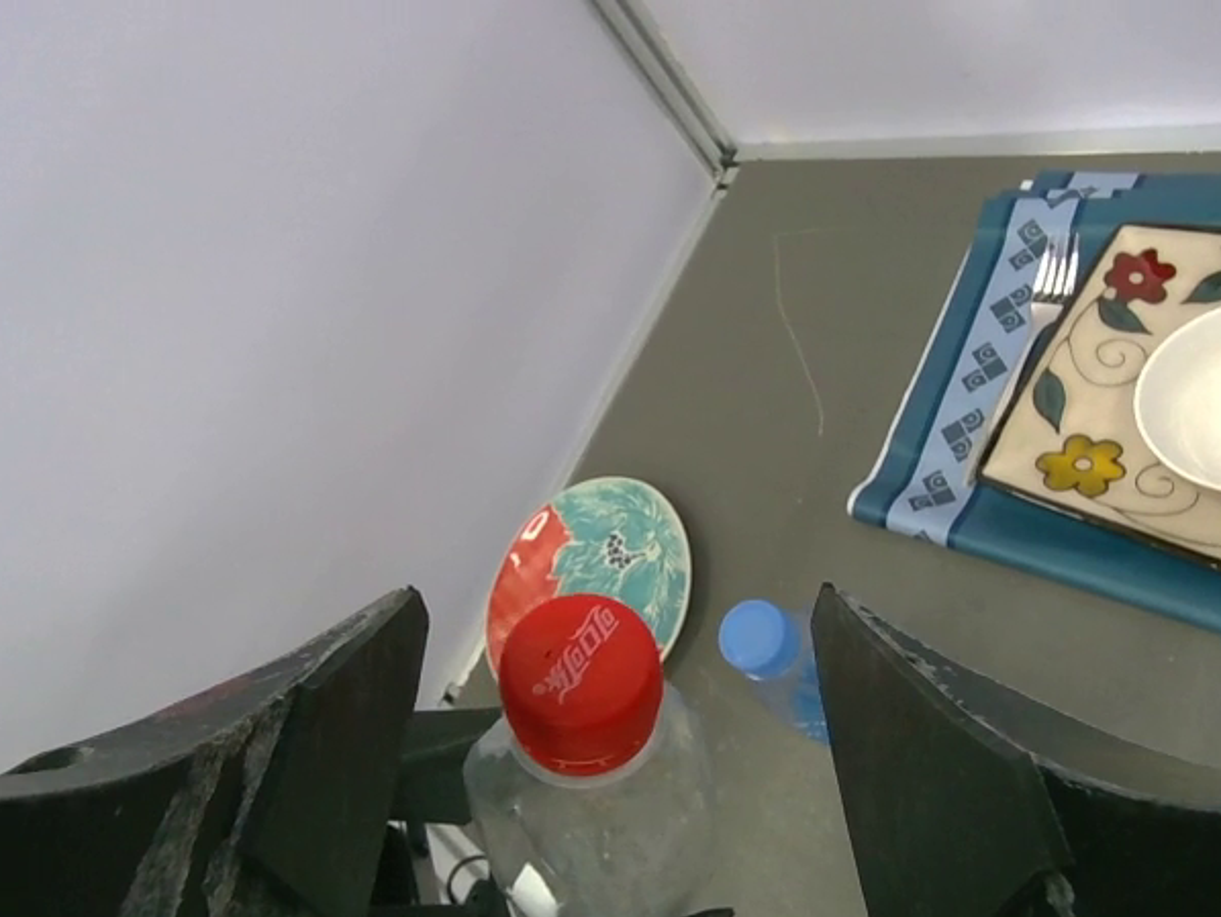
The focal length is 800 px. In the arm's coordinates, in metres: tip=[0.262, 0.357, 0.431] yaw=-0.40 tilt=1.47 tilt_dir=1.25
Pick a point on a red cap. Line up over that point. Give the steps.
Red cap: at (582, 662)
Spot straight below the gripper: (618, 605)
Error right in the image ≈ -0.005 m
Error up in the image ≈ -0.012 m
Image right, in the arm's axes = (cos(yaw), sin(yaw)) = (cos(-0.40), sin(-0.40)) = (0.921, -0.389)
Image up, in the arm's axes = (-sin(yaw), cos(yaw)) = (0.389, 0.921)
Move = error right × image right + error up × image up = -0.005 × (0.921, -0.389) + (-0.012) × (0.389, 0.921) = (-0.009, -0.009) m
Target = tip + move = (0.262, 0.357) + (-0.009, -0.009) = (0.253, 0.348) m
Length of the move = √((-0.009)² + (-0.009)²) = 0.013 m
Lined up before the move (within 0.02 m)? 0.013 < 0.02, so yes
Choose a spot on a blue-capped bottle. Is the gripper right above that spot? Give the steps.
Blue-capped bottle: at (764, 638)
Spot straight below the gripper: (618, 605)
Error right in the image ≈ -0.057 m (measured parallel to the ground, though from here the point appears right of the landing spot)
Error up in the image ≈ 0.073 m (measured parallel to the ground, though from here the point appears below the landing spot)
Image right, in the arm's axes = (cos(yaw), sin(yaw)) = (cos(-0.40), sin(-0.40)) = (0.921, -0.389)
Image up, in the arm's axes = (-sin(yaw), cos(yaw)) = (0.389, 0.921)
Move = error right × image right + error up × image up = -0.057 × (0.921, -0.389) + 0.073 × (0.389, 0.921) = (-0.024, 0.089) m
Target = tip + move = (0.262, 0.357) + (-0.024, 0.089) = (0.238, 0.446) m
Length of the move = √((-0.024)² + 0.089²) = 0.092 m
Lined up (within 0.02 m)? 0.092 ≥ 0.02, so no
